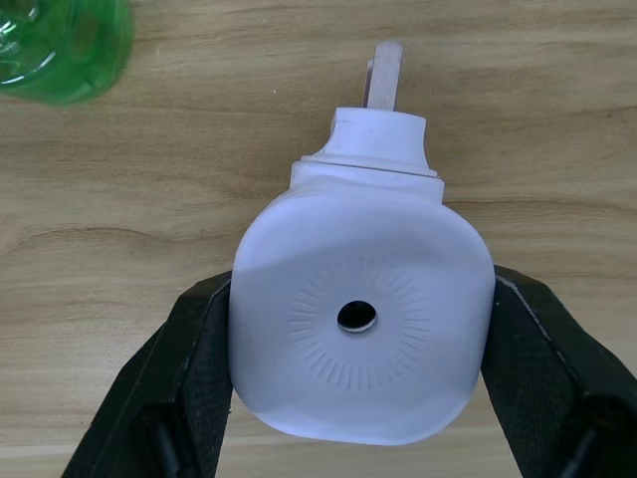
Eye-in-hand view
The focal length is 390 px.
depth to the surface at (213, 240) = 11.7 centimeters.
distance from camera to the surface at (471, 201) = 11.5 centimeters.
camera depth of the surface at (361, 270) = 8.0 centimeters.
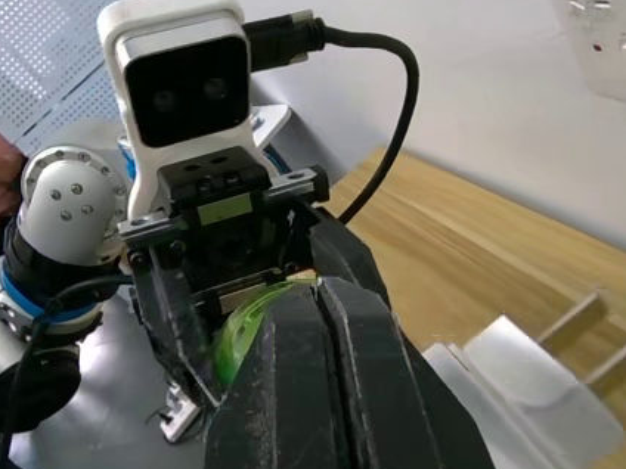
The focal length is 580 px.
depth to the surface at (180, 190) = 19.5 centimeters.
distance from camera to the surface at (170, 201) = 19.4 centimeters.
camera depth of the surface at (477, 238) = 53.6 centimeters.
